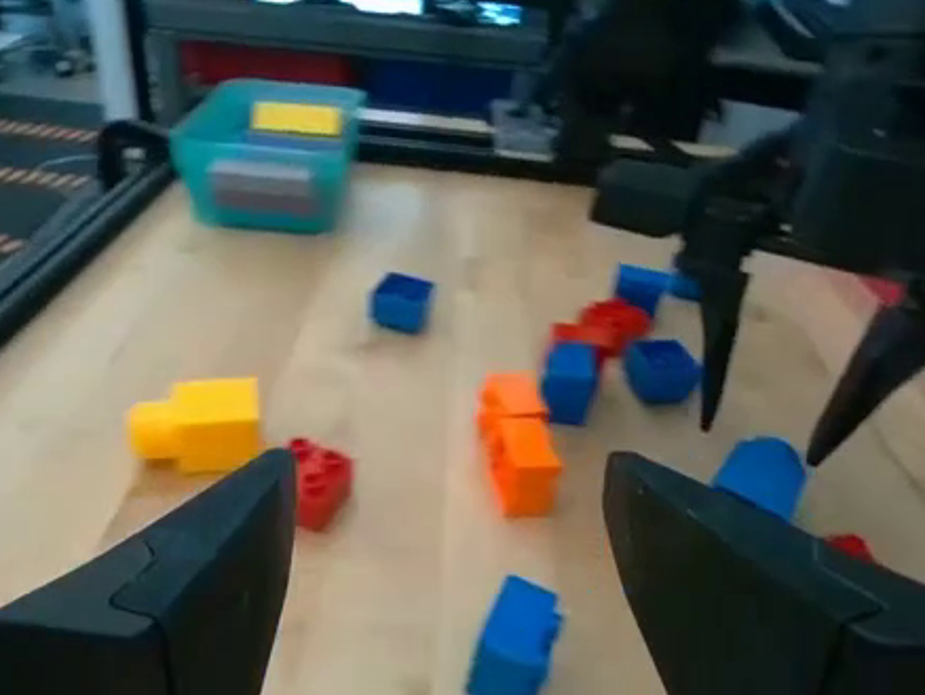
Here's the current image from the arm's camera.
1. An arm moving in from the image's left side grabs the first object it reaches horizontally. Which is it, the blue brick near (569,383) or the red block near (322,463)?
the red block
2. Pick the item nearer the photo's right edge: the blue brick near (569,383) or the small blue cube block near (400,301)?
the blue brick
